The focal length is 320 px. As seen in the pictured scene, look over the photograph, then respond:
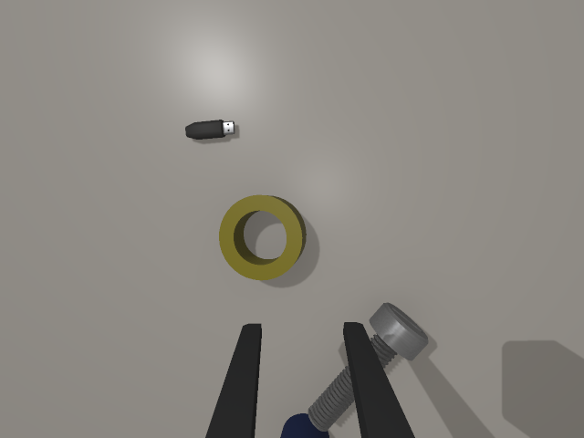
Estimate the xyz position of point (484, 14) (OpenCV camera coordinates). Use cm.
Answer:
(10.7, -11.3, 17.8)

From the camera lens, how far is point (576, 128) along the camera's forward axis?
174 mm

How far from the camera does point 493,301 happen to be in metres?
0.18

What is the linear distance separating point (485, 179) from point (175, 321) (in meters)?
0.21

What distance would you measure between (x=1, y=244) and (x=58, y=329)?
7.8 cm

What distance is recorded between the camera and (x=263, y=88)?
201mm

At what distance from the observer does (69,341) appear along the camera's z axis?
0.23 meters

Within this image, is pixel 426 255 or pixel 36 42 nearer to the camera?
pixel 426 255

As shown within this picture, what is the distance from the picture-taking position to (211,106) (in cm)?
20.7

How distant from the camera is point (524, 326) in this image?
0.18 metres

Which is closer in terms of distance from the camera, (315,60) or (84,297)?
(315,60)

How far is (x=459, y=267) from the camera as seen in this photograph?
187 millimetres

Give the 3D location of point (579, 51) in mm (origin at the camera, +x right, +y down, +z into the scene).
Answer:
(154, -89, 171)

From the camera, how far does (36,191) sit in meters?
0.23

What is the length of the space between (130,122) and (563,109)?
261mm

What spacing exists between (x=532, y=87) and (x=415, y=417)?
0.665 feet

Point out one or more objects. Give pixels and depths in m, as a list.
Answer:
- bolt [394, 337]: 0.167 m
- plug [210, 130]: 0.200 m
